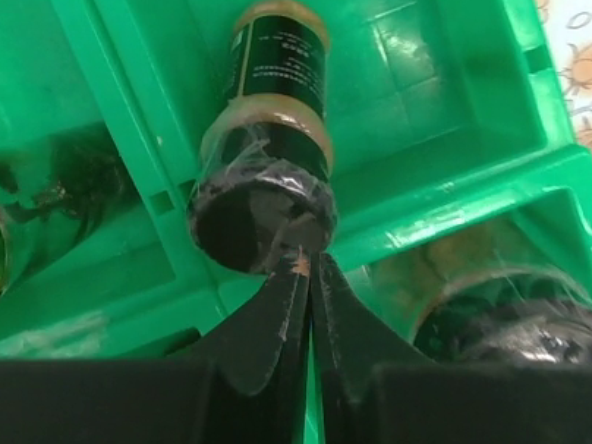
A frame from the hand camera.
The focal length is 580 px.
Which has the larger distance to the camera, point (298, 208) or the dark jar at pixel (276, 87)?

dark jar at pixel (276, 87)

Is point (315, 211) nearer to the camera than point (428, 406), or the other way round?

point (428, 406)

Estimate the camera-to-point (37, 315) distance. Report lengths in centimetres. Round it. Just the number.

21

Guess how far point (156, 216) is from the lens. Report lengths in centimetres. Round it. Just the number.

18

